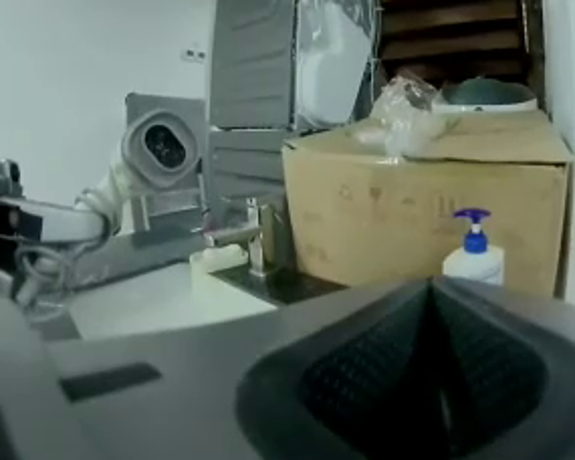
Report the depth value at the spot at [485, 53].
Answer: 161.5 cm
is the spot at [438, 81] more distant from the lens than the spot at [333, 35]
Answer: yes
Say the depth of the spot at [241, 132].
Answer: 115.7 cm
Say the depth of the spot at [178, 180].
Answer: 29.8 cm
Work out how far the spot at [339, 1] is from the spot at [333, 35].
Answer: 17.1 cm
